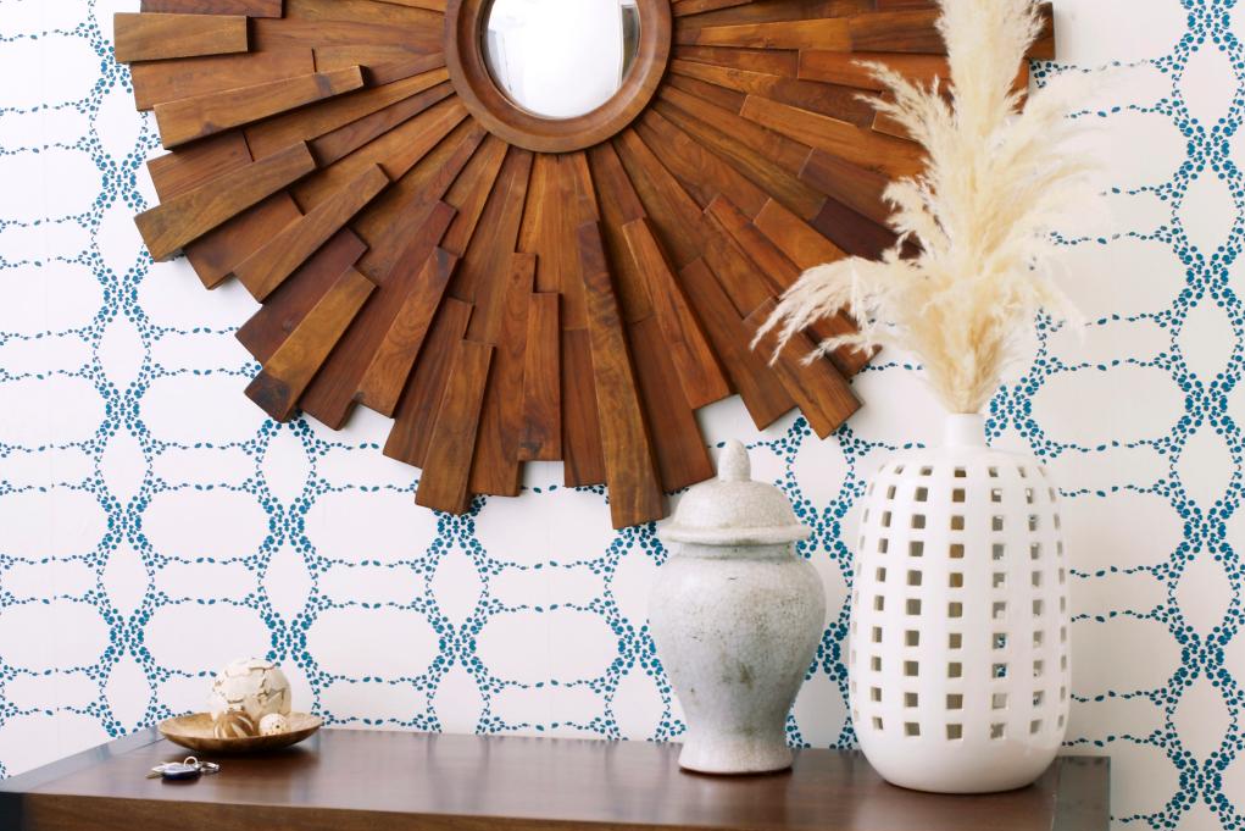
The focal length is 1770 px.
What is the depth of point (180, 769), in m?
2.072
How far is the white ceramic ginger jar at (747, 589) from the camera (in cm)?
201.0
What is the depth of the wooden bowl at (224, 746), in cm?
216.0
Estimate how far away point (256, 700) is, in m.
2.199
